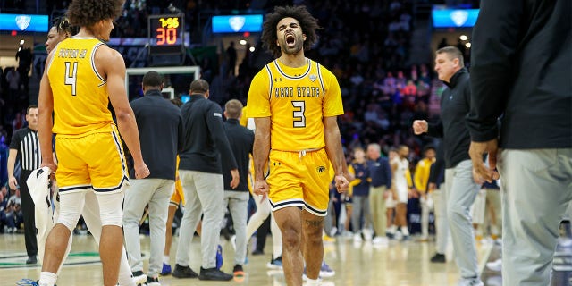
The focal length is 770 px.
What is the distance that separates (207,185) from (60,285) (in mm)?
1930

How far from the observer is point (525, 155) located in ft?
10.2

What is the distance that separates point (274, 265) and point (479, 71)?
7228 mm

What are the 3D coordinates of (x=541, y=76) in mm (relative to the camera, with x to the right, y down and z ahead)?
(1026, -268, 3111)

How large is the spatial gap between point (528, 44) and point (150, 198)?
5.46m

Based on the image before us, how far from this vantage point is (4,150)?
1589 centimetres

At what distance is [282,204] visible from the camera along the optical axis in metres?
6.11

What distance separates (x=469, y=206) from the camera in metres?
7.88

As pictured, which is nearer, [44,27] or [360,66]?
[44,27]

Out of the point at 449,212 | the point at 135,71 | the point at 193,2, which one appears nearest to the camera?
the point at 449,212

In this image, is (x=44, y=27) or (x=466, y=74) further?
(x=44, y=27)

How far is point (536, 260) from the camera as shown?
3.10m

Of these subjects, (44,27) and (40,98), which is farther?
(44,27)

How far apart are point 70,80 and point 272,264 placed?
17.4 feet

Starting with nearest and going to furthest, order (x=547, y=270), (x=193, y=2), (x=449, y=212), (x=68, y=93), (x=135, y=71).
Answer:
(x=547, y=270) < (x=68, y=93) < (x=449, y=212) < (x=135, y=71) < (x=193, y=2)

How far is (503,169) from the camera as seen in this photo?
3.28m

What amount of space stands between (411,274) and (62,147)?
18.2 feet

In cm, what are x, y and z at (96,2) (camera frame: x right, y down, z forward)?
(-136, -101, 557)

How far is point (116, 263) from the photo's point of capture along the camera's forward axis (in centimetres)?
545

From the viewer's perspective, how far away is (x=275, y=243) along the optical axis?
10062mm

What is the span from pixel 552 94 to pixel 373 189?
14.4m

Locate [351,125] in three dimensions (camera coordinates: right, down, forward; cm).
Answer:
(217, -58, 2561)

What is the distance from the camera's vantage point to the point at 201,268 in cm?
881
